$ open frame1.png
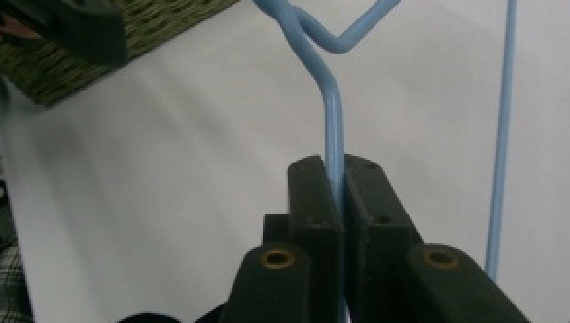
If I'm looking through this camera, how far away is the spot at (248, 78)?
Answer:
I'd estimate 318 millimetres.
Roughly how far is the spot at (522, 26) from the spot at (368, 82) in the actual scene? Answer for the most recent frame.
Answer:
The distance is about 110 millimetres.
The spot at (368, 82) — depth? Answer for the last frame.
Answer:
289 millimetres.
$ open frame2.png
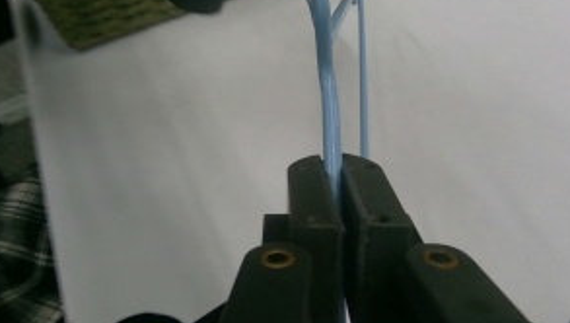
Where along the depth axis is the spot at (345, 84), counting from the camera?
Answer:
313 millimetres or so.
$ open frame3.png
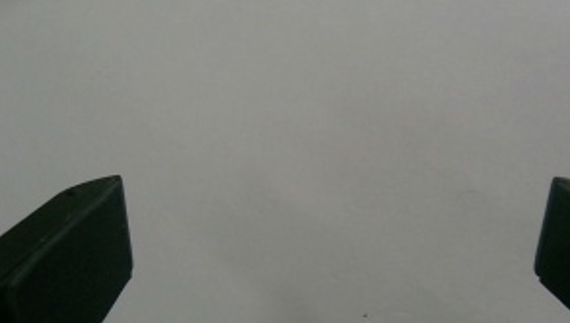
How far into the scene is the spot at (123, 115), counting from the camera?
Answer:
The spot at (123, 115) sits about 263 millimetres away.
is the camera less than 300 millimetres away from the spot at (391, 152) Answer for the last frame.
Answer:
yes
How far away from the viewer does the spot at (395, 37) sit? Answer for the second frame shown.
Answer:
Roughly 332 millimetres.
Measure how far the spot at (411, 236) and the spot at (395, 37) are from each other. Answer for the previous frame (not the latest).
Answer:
About 284 millimetres, straight-line.
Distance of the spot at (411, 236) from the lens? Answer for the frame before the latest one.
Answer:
78 millimetres.
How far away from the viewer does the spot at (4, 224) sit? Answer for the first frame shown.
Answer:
1170 millimetres or so.
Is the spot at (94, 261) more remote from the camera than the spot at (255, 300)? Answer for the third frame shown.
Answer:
no
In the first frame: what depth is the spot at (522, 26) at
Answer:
That's 284 millimetres.
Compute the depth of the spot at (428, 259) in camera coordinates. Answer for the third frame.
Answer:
192 millimetres or so.
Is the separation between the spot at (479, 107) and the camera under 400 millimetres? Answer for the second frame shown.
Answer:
yes
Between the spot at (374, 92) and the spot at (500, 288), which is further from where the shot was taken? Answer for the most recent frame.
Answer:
The spot at (374, 92) is the more distant one.
